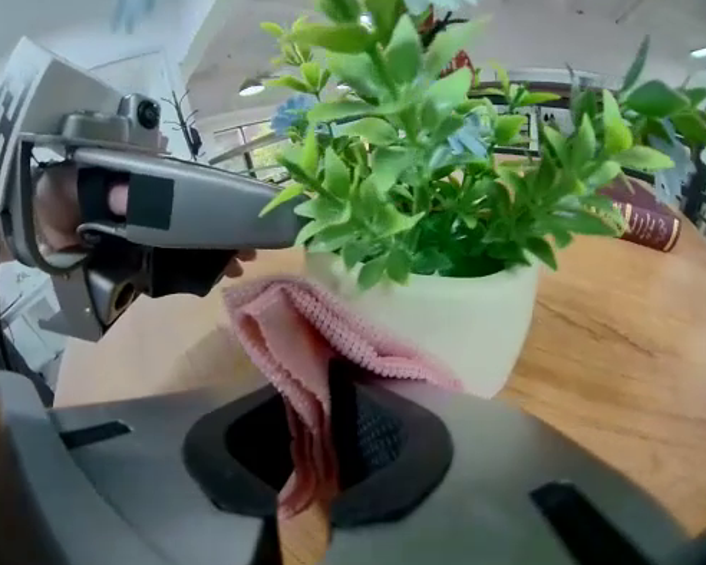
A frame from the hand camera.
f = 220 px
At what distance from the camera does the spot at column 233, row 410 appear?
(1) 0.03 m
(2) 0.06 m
(2) 0.06 m
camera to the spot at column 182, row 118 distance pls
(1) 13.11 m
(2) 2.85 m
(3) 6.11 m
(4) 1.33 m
(4) 1.33 m
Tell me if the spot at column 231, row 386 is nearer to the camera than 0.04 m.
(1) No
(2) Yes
(1) No
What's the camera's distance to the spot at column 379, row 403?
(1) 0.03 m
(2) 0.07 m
(2) 0.07 m
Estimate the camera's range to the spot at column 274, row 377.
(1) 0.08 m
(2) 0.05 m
(1) 0.08 m
